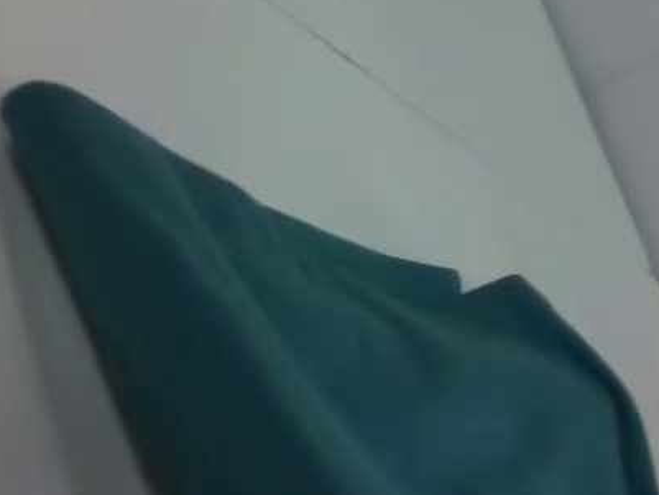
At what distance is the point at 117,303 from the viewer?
24.7 centimetres

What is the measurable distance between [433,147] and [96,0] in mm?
251

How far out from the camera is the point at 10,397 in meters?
0.217

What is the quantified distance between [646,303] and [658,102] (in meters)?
0.231

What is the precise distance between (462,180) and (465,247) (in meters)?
0.059

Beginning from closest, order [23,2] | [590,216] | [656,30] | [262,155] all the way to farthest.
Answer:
[23,2] < [262,155] < [590,216] < [656,30]

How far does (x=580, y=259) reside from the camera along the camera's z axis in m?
0.686

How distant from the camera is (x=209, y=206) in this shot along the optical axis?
0.307 m

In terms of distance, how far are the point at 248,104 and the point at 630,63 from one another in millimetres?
661

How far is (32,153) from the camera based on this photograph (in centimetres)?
25.3

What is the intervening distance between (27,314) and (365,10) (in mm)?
360

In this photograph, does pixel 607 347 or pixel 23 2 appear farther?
pixel 607 347

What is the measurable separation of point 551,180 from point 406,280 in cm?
34.2

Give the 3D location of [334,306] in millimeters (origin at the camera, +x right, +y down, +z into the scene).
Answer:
(2, 20, 343)

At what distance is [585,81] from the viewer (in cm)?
97.2

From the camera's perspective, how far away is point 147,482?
241 millimetres

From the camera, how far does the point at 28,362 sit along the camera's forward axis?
22.6 centimetres

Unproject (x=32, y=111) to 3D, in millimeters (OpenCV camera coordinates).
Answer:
(-77, -35, 256)

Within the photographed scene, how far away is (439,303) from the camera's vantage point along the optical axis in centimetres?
41.9

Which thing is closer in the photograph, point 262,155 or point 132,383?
point 132,383

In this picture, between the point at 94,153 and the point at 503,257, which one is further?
the point at 503,257

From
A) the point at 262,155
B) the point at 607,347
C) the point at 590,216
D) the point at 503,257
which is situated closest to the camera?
the point at 262,155

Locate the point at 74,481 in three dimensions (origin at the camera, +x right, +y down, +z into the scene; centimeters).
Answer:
(-5.7, 5.2, 22.2)
